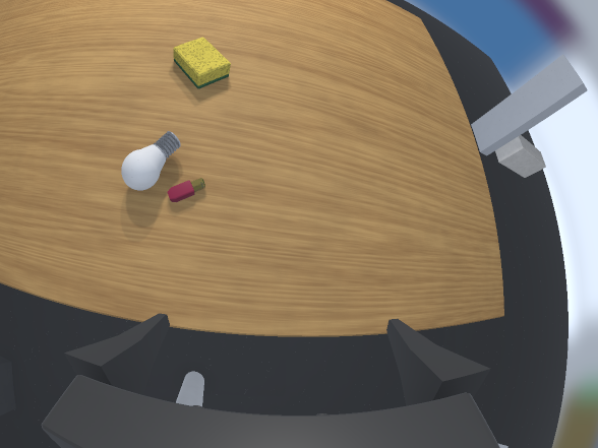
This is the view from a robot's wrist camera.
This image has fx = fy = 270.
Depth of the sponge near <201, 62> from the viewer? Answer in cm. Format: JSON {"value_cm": 32.2}
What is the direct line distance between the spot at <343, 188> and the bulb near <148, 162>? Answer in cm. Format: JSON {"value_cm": 25.0}
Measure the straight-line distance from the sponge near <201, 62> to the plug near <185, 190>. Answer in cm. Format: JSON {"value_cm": 20.1}
